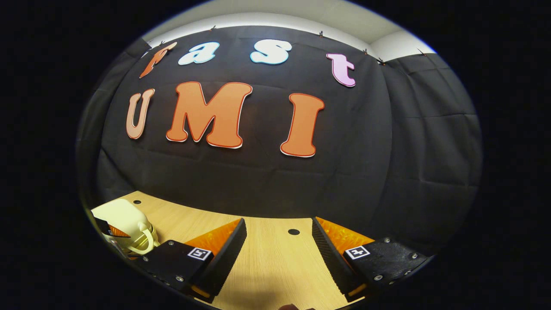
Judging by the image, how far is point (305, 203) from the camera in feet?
1.944

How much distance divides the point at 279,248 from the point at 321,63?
35.39 inches

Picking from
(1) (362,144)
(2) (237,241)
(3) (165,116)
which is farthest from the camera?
(1) (362,144)

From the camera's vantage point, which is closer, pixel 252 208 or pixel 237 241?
pixel 237 241

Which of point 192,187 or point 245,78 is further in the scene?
point 192,187

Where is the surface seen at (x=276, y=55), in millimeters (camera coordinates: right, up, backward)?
(2, 536, -454)

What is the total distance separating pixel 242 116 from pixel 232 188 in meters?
0.323

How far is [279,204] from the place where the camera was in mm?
577

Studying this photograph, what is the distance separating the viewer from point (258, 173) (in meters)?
0.528

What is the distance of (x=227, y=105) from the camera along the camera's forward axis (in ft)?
1.506

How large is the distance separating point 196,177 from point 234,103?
0.367m

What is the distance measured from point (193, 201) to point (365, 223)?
3.225 ft

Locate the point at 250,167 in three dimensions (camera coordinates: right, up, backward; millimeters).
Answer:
(-97, -33, -518)

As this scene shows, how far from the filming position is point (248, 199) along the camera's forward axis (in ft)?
1.814

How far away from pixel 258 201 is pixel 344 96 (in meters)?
0.664

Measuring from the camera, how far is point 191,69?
0.405 metres

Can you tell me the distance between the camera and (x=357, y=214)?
24.97 inches

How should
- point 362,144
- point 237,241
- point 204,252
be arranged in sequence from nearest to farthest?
1. point 204,252
2. point 237,241
3. point 362,144

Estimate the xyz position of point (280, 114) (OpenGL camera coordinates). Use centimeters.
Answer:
(1.8, 19.7, -50.2)

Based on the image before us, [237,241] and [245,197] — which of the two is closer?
[237,241]

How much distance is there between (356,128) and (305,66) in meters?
0.403

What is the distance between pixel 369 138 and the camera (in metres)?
0.557

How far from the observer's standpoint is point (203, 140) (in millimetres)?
468
